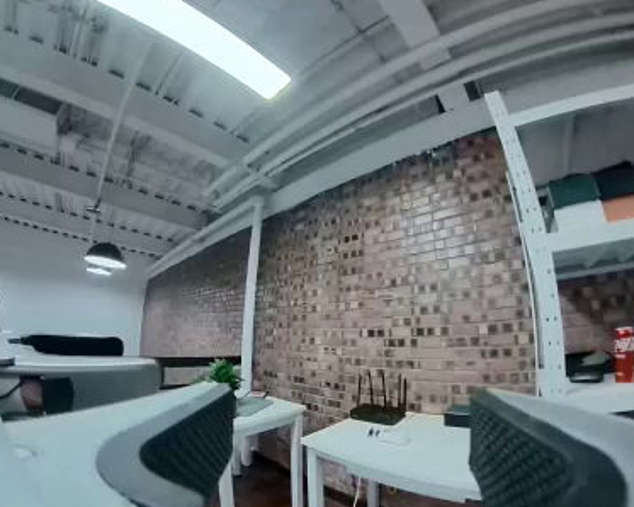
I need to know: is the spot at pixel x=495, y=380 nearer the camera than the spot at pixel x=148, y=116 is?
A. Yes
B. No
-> A
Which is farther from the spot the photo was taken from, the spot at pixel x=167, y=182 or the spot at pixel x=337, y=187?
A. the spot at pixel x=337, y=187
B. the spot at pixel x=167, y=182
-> B
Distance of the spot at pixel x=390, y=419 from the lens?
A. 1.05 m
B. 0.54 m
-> A
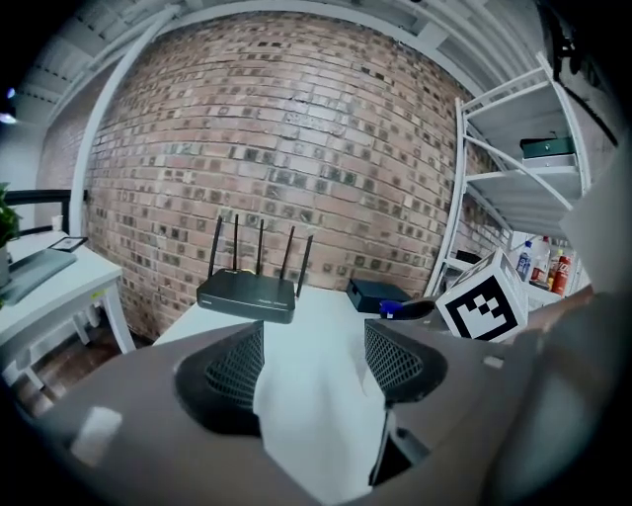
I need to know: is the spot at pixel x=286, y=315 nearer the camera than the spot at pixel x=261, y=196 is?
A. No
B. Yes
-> B
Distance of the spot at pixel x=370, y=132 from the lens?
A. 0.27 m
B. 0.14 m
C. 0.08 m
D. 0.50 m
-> D
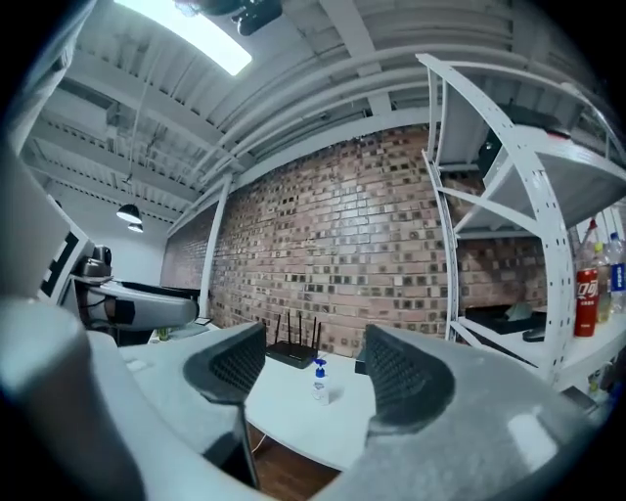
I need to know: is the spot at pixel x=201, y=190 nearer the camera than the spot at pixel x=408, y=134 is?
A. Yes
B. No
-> B
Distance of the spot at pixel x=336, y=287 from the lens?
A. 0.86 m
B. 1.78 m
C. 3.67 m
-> A
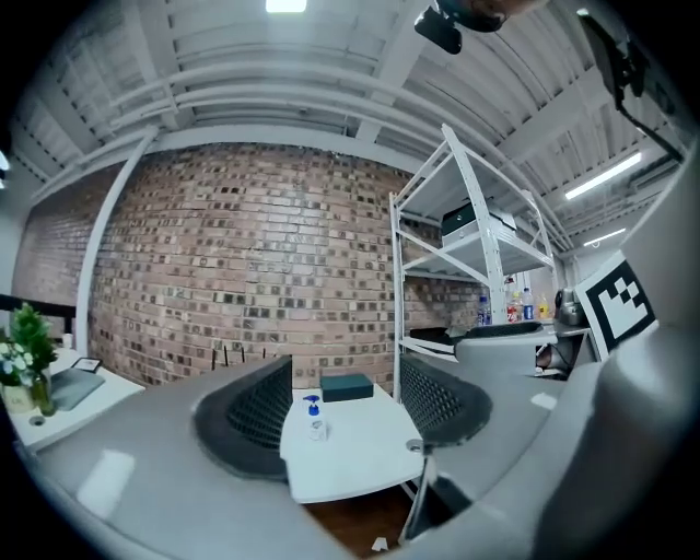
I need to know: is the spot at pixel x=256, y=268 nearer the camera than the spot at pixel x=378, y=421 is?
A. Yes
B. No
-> B
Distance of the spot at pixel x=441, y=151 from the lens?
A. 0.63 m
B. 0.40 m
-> A
